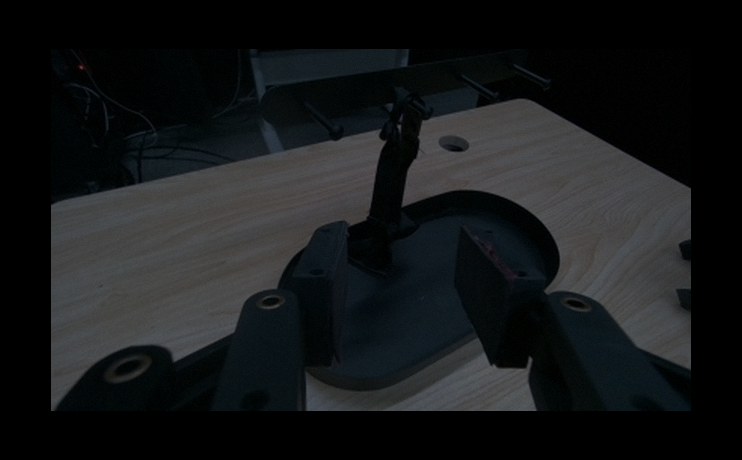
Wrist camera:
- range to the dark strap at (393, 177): 24.9 centimeters
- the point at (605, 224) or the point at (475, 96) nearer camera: the point at (605, 224)
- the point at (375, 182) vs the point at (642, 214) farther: the point at (642, 214)
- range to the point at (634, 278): 35.5 centimeters
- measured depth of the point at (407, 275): 34.0 centimeters
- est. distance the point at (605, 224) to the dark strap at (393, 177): 32.7 centimeters
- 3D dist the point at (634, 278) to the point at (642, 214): 12.8 centimeters
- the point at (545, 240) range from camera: 35.9 centimeters
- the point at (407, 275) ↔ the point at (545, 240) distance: 15.9 centimeters
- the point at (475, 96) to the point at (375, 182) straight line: 220.0 centimeters
